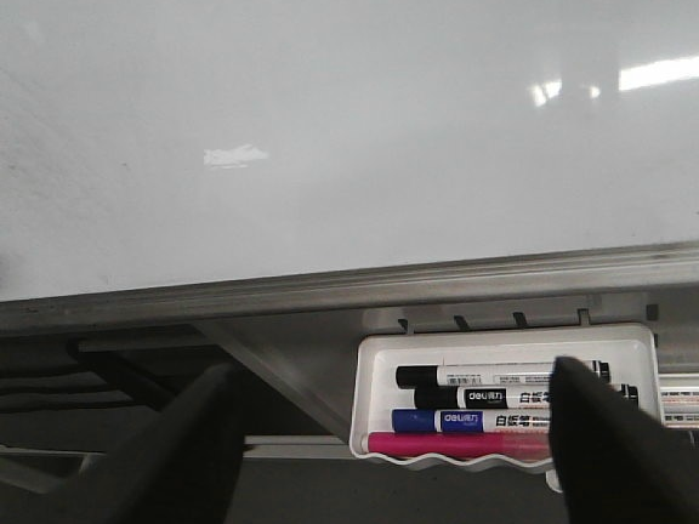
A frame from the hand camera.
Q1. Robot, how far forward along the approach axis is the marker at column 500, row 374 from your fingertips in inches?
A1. 9.6 in

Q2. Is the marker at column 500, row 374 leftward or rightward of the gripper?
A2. Right

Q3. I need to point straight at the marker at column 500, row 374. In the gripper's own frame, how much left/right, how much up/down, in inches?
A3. 3.0 in right, 6.0 in down

